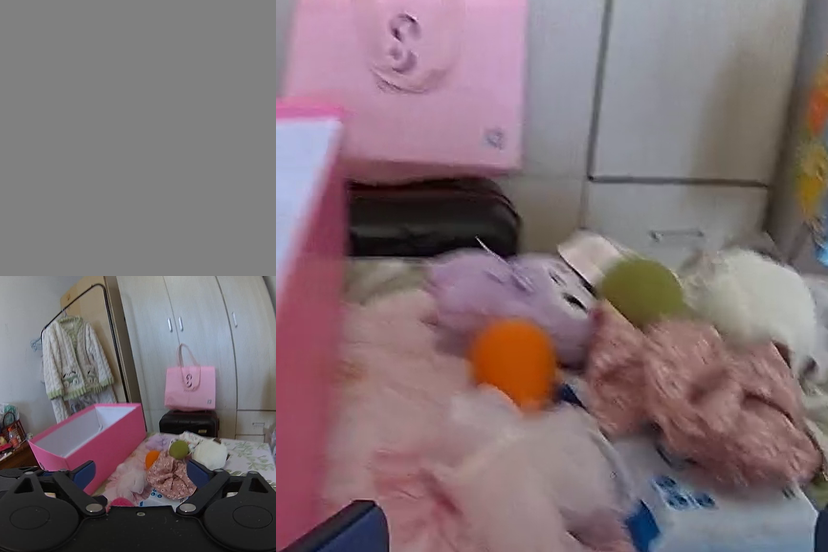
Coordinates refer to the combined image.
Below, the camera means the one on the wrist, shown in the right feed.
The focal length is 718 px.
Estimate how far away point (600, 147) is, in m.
1.120
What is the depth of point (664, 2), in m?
1.020
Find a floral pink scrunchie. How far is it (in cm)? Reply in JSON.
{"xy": [703, 404], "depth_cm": 25.3}
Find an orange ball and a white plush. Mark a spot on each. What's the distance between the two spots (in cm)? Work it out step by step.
Orange ball: at (513, 357), depth ≈ 31.6 cm
White plush: at (755, 308), depth ≈ 33.3 cm
Gap in the image plane ≈ 11.4 cm
Depth gap = 33.3 - 31.6 = 1.7 cm
Total distance = √(gap in the image plane² + depth gap²) = √(11.4² + 1.7²) = 11.5 cm
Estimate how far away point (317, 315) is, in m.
0.255
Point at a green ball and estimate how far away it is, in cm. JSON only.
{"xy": [642, 291], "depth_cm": 32.5}
